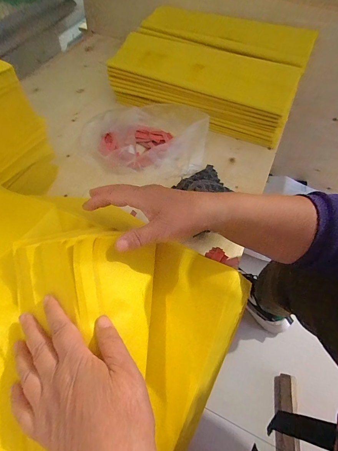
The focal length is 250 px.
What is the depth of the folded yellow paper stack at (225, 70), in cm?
55.9
